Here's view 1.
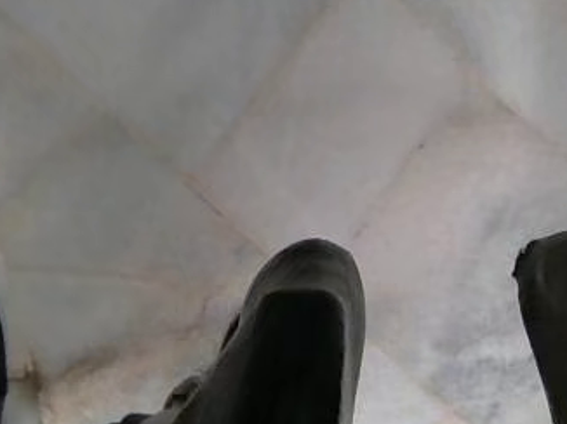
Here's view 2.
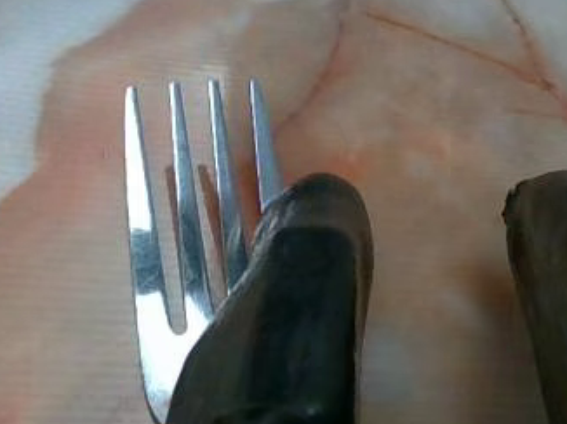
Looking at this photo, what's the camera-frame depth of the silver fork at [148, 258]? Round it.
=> ~10 centimetres
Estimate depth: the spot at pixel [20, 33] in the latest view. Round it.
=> ~12 centimetres
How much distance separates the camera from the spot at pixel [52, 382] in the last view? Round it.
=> ~9 centimetres
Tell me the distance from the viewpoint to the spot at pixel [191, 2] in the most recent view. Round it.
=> ~13 centimetres
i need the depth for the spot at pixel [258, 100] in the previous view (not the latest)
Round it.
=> ~66 centimetres
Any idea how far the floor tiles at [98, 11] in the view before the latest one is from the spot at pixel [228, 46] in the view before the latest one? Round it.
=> ~12 centimetres
